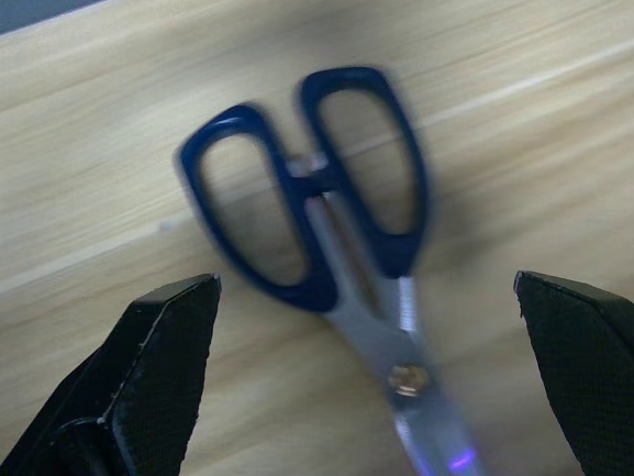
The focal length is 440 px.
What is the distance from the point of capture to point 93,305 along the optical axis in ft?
0.460

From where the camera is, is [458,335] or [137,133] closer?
[458,335]

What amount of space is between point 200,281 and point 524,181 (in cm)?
11.5

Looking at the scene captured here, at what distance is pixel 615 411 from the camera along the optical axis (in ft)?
0.217

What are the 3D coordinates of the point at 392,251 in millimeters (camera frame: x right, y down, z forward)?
(24, 4, 138)

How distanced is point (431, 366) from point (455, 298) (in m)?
0.023

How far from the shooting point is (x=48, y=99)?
159 mm

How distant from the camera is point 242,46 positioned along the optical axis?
16.3 cm

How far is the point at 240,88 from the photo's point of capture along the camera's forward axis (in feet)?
0.522

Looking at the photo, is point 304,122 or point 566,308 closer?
point 566,308

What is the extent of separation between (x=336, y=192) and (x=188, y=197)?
5.1cm

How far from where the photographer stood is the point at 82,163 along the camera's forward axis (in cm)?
15.3

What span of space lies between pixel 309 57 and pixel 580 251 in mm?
117

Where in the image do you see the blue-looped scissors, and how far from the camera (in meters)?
[335, 205], 0.144 meters

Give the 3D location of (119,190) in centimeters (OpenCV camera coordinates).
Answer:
(-6.8, -1.6, 15.0)

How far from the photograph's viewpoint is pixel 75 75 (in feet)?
0.528

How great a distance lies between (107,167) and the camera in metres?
0.152

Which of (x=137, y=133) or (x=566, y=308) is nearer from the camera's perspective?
(x=566, y=308)
